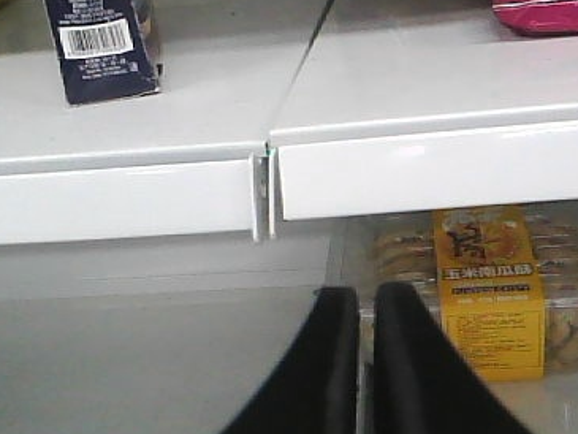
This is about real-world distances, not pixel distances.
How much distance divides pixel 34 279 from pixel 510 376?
0.468 m

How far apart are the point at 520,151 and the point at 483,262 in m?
0.311

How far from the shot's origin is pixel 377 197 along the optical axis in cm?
28.9

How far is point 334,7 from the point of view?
49.7 centimetres

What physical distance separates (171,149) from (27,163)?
0.061 m

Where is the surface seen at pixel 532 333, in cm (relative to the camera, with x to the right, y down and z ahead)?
(17.5, 8.4, 55.3)

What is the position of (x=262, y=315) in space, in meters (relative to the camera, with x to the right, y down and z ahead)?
(-0.023, 0.091, 0.730)

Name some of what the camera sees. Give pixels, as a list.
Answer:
- clear cookie tub (496, 284)

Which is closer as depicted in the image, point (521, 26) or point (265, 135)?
point (265, 135)

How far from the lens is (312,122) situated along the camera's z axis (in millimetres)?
304

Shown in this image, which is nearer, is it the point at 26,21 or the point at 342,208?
the point at 342,208

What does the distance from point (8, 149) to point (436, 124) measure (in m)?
0.183

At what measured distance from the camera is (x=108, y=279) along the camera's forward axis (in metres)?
0.787

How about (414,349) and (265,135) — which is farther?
(265,135)

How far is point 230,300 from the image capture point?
760 mm

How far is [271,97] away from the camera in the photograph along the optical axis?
0.361 m

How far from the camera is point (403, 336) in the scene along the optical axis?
9.7cm

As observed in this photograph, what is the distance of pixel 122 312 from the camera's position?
771 millimetres
